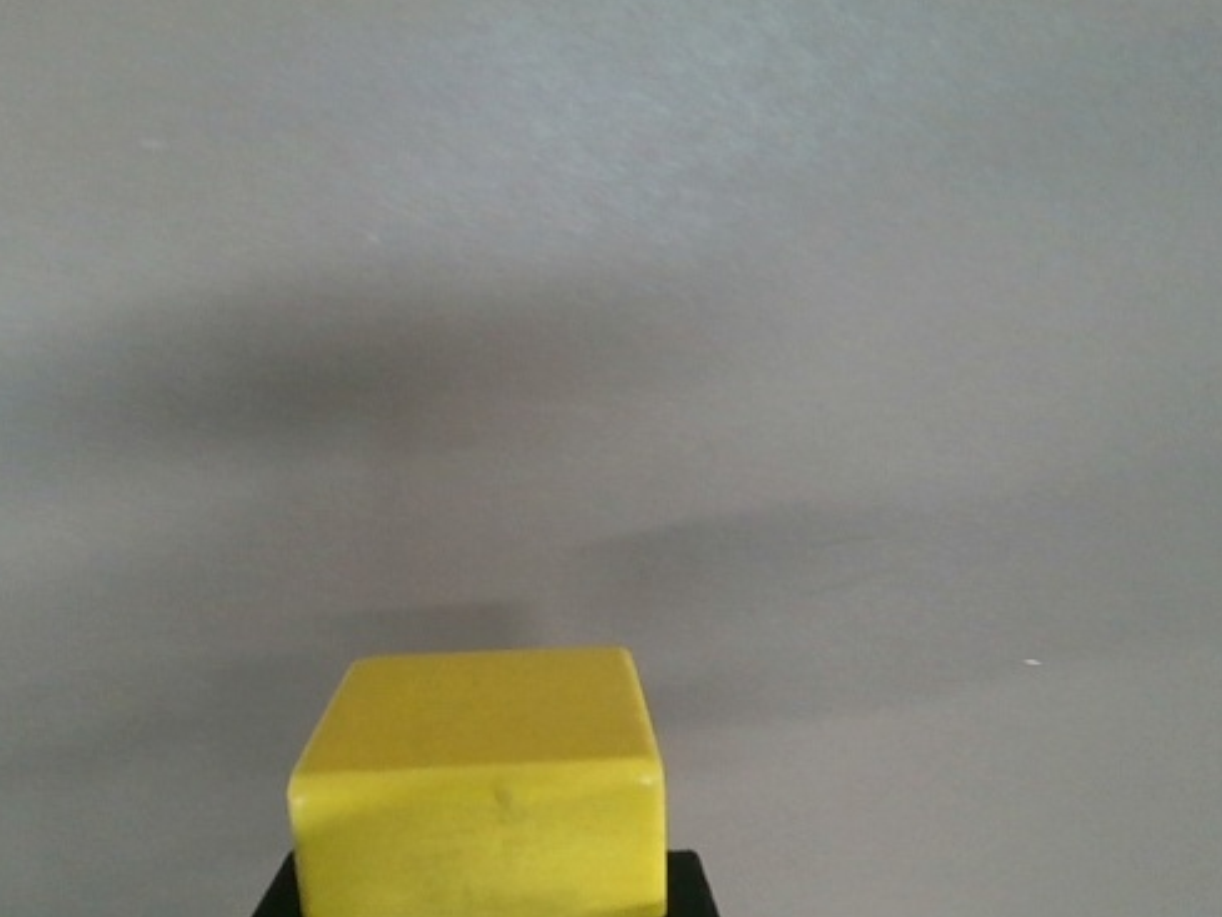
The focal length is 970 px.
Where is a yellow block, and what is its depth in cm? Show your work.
Position in the image: (478, 790)
Opposite edges: (301, 875), (663, 860)
Apparent size = √((663 - 301)² + (875 - 860)²) = 362 px
Physical size ≈ 4.7 cm
Distance = focal length · physical size / apparent size = 970 · 4.7 / 362 = 12.6 cm
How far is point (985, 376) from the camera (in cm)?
21.2
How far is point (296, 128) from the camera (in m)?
0.191
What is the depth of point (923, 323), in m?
0.208
